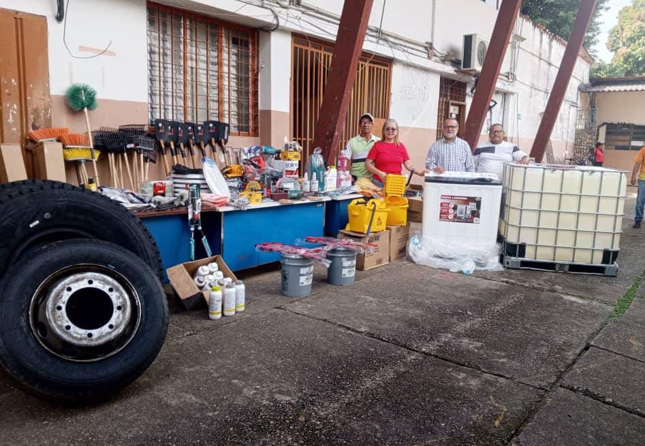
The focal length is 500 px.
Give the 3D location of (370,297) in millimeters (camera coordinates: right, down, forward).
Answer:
(474, 732, 4863)

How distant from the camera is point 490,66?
9.13 meters

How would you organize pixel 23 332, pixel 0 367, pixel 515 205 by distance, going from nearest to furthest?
1. pixel 23 332
2. pixel 0 367
3. pixel 515 205

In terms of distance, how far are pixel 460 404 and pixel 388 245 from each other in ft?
11.4

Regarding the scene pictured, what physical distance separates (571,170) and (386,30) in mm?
5589

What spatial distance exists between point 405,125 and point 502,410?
8971 mm

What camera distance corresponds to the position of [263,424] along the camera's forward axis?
8.63 feet

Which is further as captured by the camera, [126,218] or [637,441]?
[126,218]

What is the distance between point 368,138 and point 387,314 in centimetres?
337

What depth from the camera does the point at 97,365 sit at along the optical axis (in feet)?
8.73

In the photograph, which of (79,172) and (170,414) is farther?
(79,172)

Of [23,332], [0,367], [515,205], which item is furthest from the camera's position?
[515,205]

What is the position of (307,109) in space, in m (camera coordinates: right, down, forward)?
(-0.26, -1.96, 8.58)

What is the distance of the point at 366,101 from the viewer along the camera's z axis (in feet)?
32.9

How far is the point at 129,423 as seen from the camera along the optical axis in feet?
8.49

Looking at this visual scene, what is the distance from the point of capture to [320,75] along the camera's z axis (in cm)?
879

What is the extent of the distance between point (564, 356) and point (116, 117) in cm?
531

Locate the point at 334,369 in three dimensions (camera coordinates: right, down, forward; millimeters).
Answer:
(77, 972, 3283)

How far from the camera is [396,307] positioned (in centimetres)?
458

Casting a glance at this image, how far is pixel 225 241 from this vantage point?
16.3 feet

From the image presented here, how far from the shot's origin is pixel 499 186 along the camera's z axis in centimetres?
609

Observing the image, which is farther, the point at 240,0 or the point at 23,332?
the point at 240,0

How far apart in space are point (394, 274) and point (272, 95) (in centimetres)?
356
